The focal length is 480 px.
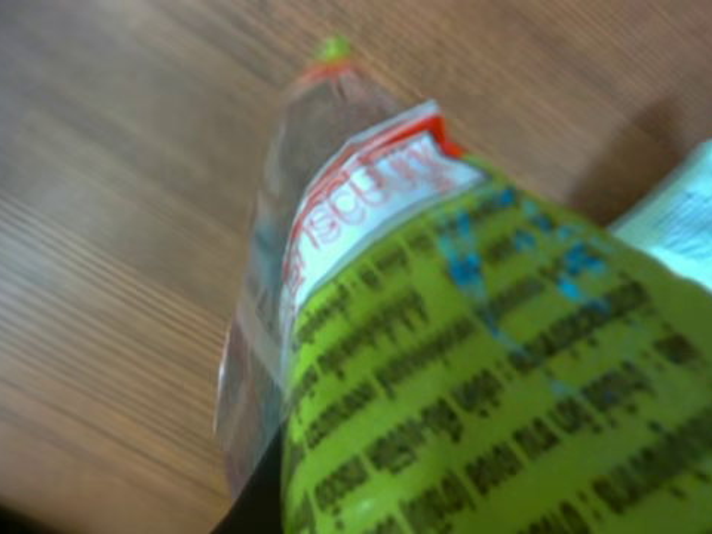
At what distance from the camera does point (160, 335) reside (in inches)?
9.76

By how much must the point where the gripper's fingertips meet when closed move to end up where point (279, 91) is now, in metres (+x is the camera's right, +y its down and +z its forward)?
(-0.025, -0.107, 0.102)

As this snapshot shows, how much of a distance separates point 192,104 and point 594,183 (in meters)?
0.174

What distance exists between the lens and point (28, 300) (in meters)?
0.241

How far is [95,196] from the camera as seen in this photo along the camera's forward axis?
0.711 feet

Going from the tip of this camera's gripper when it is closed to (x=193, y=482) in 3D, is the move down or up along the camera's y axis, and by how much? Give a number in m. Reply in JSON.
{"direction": "down", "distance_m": 0.100}

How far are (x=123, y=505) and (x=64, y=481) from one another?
1.61 inches

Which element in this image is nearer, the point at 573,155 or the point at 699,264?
the point at 699,264

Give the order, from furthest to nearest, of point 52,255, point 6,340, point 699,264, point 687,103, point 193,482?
point 193,482
point 6,340
point 52,255
point 687,103
point 699,264

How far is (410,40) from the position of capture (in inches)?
7.42

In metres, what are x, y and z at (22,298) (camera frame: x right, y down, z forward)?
(-0.176, 0.017, 0.241)

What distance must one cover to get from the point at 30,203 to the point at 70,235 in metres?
0.023

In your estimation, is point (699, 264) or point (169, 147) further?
point (169, 147)

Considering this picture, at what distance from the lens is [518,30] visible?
187 millimetres

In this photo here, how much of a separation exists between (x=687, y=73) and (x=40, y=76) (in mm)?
262

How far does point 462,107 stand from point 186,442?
0.773 feet

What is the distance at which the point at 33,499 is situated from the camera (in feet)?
0.998

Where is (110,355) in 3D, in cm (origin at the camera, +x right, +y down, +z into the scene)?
(-13.4, 4.8, 25.4)

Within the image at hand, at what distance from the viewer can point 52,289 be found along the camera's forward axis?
238 millimetres

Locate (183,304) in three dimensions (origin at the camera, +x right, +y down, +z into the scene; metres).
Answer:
(-0.088, 0.019, 0.239)

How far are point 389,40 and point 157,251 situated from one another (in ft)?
0.464

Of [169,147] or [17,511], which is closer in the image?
[169,147]

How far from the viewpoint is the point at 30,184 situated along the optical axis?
215mm

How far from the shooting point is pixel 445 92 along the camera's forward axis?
0.196 m

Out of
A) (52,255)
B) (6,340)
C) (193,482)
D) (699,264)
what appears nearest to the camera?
(699,264)

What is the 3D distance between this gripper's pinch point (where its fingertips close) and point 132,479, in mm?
259

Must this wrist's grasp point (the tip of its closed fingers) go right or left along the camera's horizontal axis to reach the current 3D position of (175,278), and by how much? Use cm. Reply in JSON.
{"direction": "left", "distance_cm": 8.3}
